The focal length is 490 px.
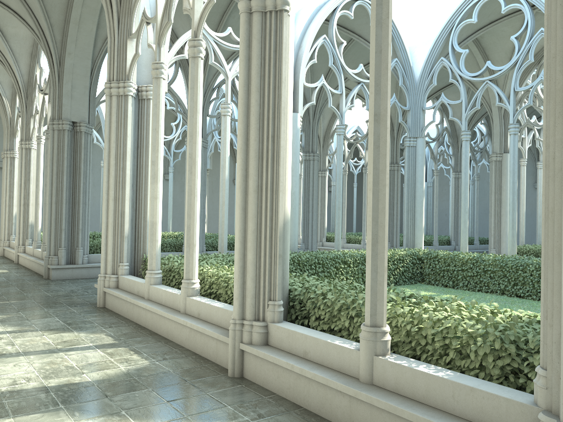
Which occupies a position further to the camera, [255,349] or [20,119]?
[20,119]

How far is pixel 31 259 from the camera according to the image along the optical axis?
1413cm

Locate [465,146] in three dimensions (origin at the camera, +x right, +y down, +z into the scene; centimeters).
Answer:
(479, -167, 1271)

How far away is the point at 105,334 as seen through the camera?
674 centimetres

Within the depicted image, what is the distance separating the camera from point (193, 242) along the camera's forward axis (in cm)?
655

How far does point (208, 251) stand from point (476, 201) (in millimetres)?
14877

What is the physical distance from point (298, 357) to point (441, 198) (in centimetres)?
3080

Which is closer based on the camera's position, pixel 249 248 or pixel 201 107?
pixel 249 248

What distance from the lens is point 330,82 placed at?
17381mm

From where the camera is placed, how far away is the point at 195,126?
659cm

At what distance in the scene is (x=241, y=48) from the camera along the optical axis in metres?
5.15

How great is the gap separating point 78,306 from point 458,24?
37.7ft

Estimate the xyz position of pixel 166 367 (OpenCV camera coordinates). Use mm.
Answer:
(-1254, 1709, 5307)

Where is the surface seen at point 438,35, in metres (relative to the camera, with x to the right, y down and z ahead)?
(4.28, -4.77, 13.29)

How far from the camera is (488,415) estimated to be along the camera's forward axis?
3.07 metres

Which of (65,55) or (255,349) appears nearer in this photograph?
(255,349)

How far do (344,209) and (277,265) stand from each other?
18063 millimetres

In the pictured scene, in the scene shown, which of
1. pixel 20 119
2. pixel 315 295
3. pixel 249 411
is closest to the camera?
pixel 249 411

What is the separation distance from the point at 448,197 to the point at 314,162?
18346 mm

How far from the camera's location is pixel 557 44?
2772 mm

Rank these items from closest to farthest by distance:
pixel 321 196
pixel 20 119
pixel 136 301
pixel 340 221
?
pixel 136 301, pixel 340 221, pixel 20 119, pixel 321 196

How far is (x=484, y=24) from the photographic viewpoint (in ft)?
45.3

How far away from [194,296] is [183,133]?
2244 cm
